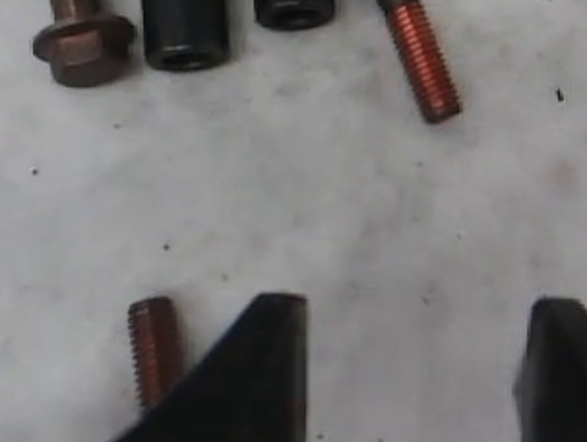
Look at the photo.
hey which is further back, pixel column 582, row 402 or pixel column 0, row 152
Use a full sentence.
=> As for pixel column 582, row 402 and pixel column 0, row 152, the farther away is pixel column 0, row 152.
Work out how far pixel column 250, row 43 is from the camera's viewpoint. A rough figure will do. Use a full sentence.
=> The photo places pixel column 250, row 43 at a depth of 215 mm.
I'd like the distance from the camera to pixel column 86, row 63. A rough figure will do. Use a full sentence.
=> The z-distance from the camera to pixel column 86, row 63 is 199 mm.
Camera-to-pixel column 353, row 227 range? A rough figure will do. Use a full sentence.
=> Relative to the camera, pixel column 353, row 227 sits at a depth of 210 mm.
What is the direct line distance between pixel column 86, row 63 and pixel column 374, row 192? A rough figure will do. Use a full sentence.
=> Taking depth into account, pixel column 86, row 63 and pixel column 374, row 192 are 67 mm apart.
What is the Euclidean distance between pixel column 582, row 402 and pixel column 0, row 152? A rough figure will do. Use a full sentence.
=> distance from pixel column 582, row 402 to pixel column 0, row 152 is roughly 147 mm
